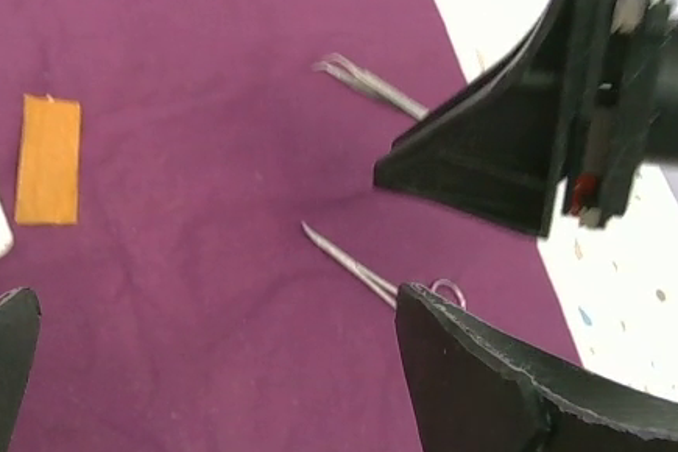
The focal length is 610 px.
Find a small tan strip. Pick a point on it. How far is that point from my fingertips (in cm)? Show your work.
Where the fingertips would meet: at (218, 297), depth: about 14.8 cm
Small tan strip: at (49, 148), depth: about 26.0 cm
Ahead = object depth - fingertip depth = 26.0 - 14.8 = 11.2 cm
Right of the fingertips: about -7.9 cm
Down from the fingertips: about -4.5 cm
Total distance = sqrt(ahead^2 + right^2 + down^2) = sqrt(11.2^2 + (-7.9)^2 + (-4.5)^2) = 14.4 cm
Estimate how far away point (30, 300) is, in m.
0.146
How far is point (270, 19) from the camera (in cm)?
36.3
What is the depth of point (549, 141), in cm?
23.1
